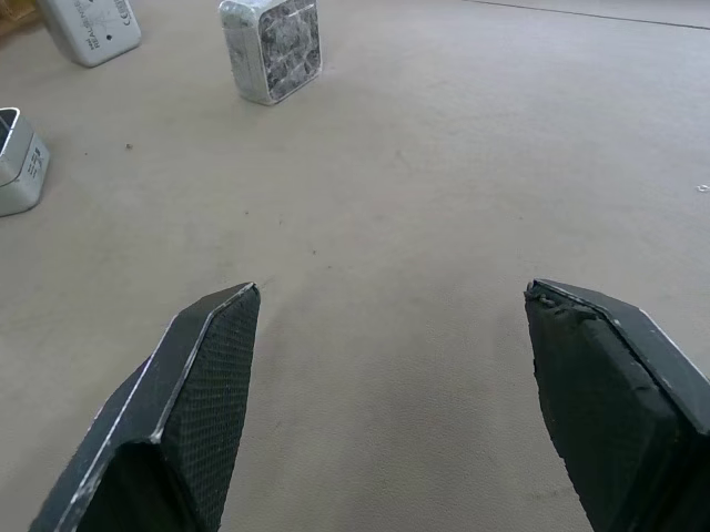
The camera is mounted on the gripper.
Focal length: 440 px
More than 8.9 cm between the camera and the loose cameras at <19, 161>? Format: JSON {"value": true}
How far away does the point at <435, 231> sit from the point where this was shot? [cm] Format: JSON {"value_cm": 15.1}
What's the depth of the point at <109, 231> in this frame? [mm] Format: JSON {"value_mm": 165}
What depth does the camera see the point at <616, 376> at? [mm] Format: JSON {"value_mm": 64}
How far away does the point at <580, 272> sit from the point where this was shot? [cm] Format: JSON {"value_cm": 13.4}
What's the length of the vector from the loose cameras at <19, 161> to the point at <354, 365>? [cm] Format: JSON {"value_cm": 16.0}
